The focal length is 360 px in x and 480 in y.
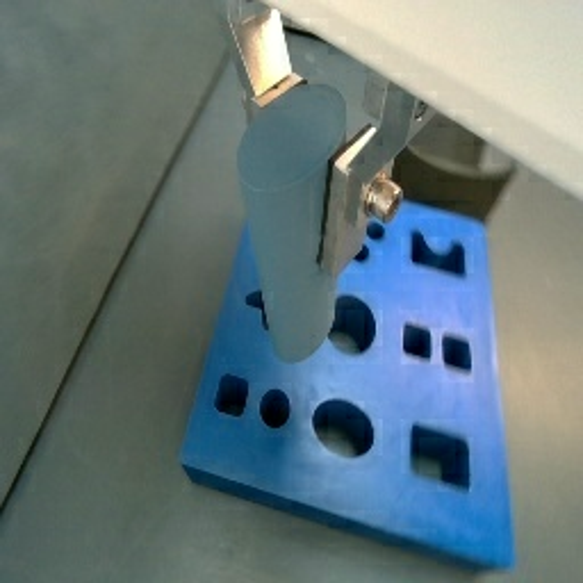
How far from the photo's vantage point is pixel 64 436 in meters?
0.294

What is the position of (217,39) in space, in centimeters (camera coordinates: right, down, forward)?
(-9.9, -28.1, 52.1)

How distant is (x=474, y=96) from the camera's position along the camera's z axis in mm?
66

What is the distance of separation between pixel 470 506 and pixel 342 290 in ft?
0.494

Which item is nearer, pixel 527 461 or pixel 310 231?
pixel 310 231

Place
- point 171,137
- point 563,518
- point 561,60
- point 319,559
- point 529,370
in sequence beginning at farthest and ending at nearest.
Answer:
1. point 171,137
2. point 529,370
3. point 563,518
4. point 319,559
5. point 561,60

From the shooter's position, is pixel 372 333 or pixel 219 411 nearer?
pixel 219 411

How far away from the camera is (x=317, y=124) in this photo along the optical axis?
117 millimetres

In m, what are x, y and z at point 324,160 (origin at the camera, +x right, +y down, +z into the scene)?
(0.012, -0.031, 0.110)

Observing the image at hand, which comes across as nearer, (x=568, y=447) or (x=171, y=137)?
(x=568, y=447)

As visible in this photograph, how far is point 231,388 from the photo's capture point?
0.283 m

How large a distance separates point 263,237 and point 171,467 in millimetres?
220

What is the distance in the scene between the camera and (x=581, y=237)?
41.7cm

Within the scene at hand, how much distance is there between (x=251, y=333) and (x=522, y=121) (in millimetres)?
238

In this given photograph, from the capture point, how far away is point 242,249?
0.319 metres

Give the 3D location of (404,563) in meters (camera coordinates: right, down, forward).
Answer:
(0.091, 0.153, 0.268)

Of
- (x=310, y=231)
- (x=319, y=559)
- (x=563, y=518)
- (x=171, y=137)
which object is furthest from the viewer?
(x=171, y=137)

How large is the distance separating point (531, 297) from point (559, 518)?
6.53 inches

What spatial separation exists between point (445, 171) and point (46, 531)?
42.7cm

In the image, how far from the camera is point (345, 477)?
245 millimetres

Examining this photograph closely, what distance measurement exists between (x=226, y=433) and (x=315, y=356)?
0.080 metres

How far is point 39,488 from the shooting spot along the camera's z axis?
0.909ft

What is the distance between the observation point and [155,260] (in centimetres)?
37.1
